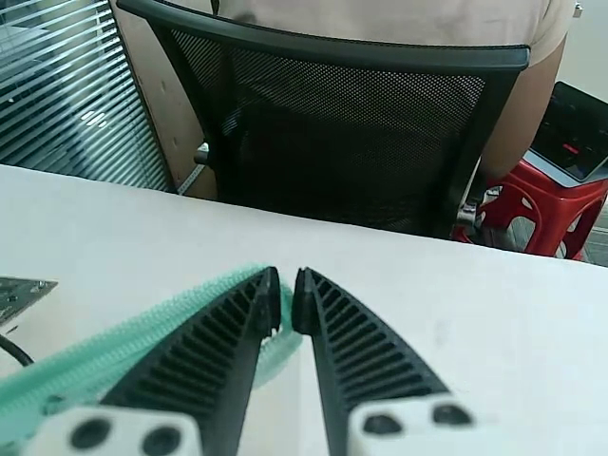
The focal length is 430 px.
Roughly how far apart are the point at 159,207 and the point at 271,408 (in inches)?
9.16

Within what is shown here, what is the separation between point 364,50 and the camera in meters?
0.451

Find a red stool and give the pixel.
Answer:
(533, 213)

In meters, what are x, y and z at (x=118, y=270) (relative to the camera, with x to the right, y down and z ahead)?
(-0.173, 0.037, 0.379)

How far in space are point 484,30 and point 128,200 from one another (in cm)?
41.5

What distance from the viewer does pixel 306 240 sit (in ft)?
1.317

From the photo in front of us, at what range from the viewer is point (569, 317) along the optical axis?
35.0cm

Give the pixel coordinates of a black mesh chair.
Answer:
(342,124)

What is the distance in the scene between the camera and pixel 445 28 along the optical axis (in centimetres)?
46.2

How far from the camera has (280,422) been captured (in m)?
0.296

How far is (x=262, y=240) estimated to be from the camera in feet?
1.317

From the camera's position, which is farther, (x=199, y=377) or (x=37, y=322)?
(x=37, y=322)

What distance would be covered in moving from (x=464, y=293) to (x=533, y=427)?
11.0cm

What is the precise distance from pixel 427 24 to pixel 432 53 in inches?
1.89

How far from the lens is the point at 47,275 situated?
14.80 inches

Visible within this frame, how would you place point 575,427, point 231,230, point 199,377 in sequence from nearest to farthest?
point 199,377
point 575,427
point 231,230

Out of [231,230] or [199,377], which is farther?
[231,230]

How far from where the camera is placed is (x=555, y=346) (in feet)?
1.096

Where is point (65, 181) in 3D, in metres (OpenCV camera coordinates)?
(-0.265, -0.049, 0.457)
